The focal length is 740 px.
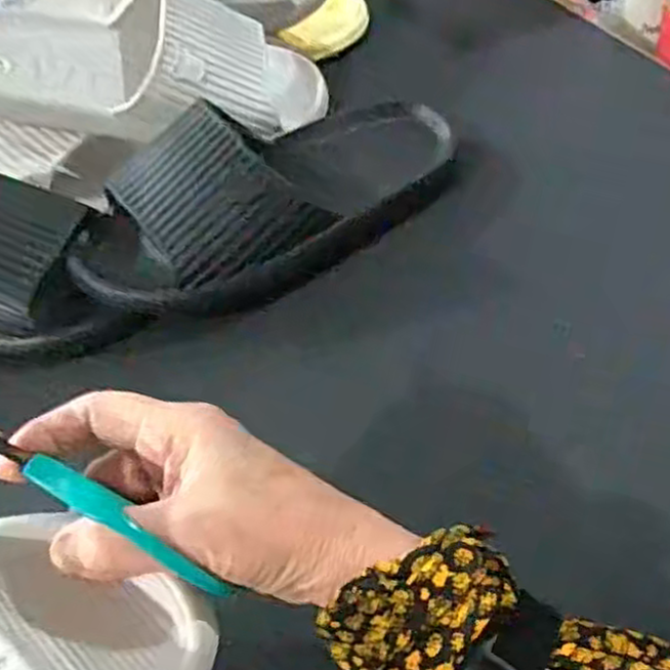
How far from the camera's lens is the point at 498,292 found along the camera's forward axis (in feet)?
1.727

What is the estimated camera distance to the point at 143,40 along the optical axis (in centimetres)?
63.1

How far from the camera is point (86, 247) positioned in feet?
1.716

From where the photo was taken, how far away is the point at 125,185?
1.693 feet

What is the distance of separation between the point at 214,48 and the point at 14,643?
1.502 ft

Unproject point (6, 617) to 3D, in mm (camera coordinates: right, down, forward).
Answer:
(-104, 97, 265)

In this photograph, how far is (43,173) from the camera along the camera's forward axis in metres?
0.587

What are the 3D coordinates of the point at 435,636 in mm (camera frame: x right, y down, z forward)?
(38, 111, 253)

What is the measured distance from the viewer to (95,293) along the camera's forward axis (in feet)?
1.695

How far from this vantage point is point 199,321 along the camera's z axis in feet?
1.639

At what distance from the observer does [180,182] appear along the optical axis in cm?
50.9

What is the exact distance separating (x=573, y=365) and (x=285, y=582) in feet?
1.053

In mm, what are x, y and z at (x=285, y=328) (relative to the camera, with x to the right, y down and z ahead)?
(-23, 2, 495)

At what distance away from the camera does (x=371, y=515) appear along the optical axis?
0.287 m
